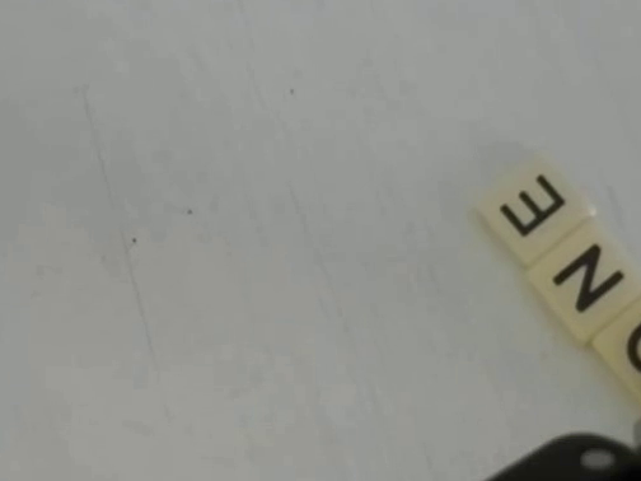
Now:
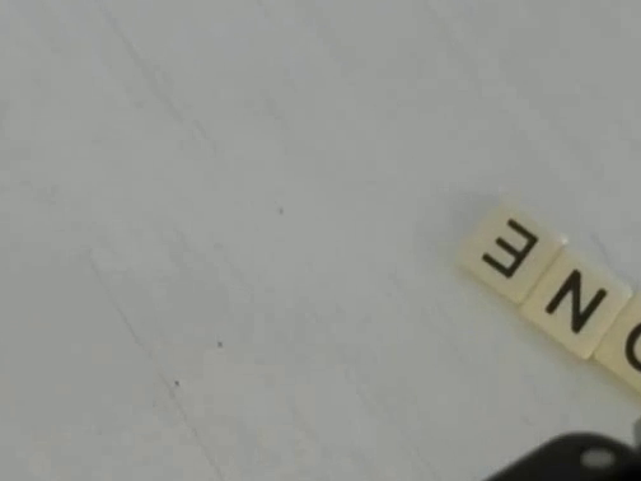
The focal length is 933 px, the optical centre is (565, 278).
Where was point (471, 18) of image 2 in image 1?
out of view
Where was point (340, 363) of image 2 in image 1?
[328, 287]
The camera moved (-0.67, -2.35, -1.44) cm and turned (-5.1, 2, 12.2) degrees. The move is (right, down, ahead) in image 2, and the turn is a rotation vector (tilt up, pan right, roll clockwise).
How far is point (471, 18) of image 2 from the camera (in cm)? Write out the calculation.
In image 1: out of view, so can't triangulate
Depth ≈ 21.9 cm
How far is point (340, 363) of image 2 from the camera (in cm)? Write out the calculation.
In image 1: (328, 287)
Lens distortion: small
Without the rotation = (328, 287) rotated by (5.1, -2, -12.2) degrees = (292, 258)
Parallax in y = 258 − 363 = -105 px
Pixels from centre = 258 − 278 = -20 px
Depth = (focal length × move down − pixels from centre × move ahead) / parallax = (933 × (-2.35) − (-20) × (-1.44)) / (-105) = (-2192.55 − 28.8) / (-105) = -2221.35 / (-105) = 21.2 cm
